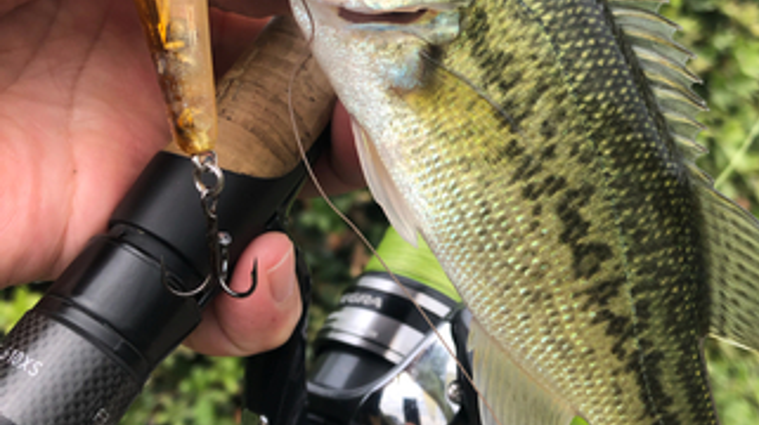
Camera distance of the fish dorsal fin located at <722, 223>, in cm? Approximately 20.8 centimetres.
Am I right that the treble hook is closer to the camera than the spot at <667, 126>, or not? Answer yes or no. Yes.
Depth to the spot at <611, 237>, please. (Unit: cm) Approximately 19.9 centimetres.
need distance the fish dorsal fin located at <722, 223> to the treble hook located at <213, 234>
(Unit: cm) Approximately 11.5 centimetres.
